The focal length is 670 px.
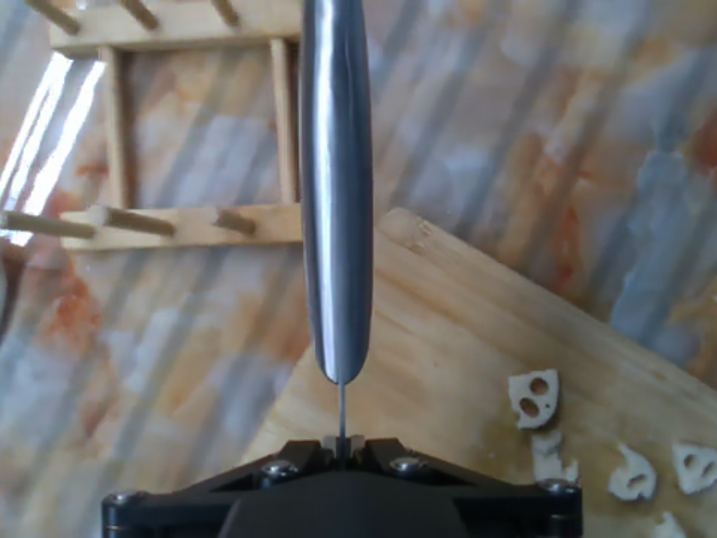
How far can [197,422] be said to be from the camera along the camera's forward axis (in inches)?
15.32

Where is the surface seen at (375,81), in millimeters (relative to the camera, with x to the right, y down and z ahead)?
(10, -106, 382)

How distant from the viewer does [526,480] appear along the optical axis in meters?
0.370

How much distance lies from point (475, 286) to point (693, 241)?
0.128 metres

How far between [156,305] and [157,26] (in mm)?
156

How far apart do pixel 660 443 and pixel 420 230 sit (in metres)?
0.173

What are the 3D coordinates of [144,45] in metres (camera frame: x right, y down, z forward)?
(-0.120, -0.125, 0.377)

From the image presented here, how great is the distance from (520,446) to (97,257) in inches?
10.24

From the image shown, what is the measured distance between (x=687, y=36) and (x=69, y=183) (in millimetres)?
359

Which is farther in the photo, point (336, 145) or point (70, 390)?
point (70, 390)

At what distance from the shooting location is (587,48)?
0.380m

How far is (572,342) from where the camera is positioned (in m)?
0.368

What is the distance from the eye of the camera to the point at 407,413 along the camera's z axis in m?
0.371

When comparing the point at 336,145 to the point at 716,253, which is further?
the point at 716,253

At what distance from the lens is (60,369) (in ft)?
1.279

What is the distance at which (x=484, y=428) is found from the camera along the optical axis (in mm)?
370

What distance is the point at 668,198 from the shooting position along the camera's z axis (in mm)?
381

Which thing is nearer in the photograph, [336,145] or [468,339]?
[336,145]

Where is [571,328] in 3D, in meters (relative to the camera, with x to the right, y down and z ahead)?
(0.116, 0.032, 0.368)

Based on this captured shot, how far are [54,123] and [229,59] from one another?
0.107m

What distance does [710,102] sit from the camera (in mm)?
379
